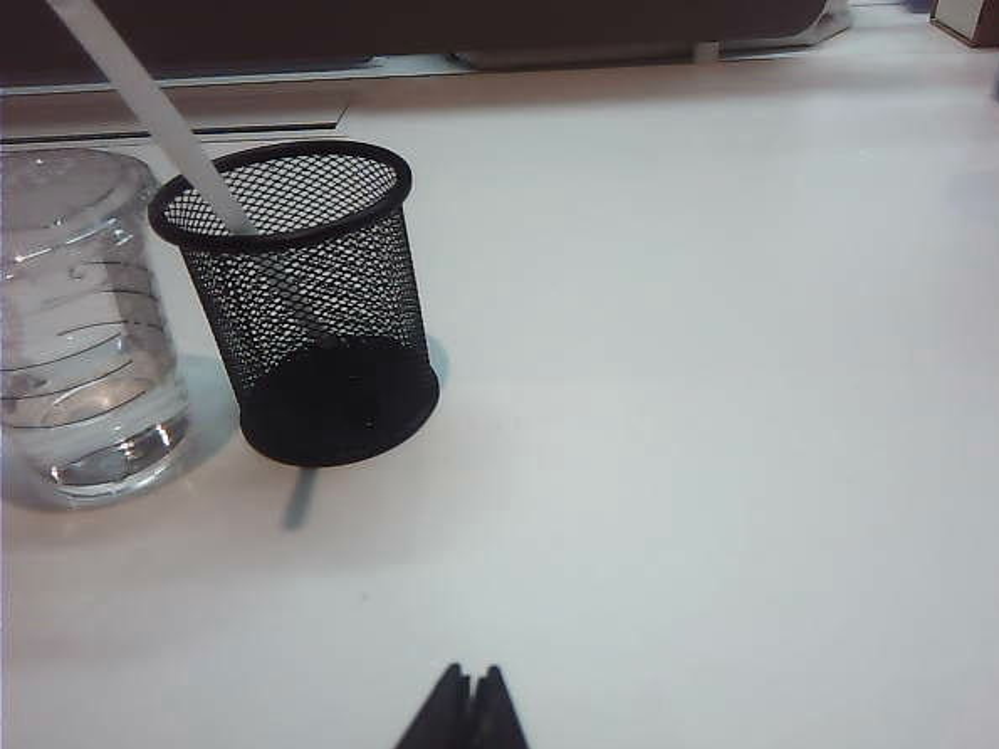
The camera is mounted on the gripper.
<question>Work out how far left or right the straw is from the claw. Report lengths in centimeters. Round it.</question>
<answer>left by 10</answer>
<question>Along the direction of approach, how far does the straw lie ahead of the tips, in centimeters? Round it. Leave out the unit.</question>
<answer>16</answer>
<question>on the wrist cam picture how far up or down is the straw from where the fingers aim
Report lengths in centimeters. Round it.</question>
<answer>up by 3</answer>
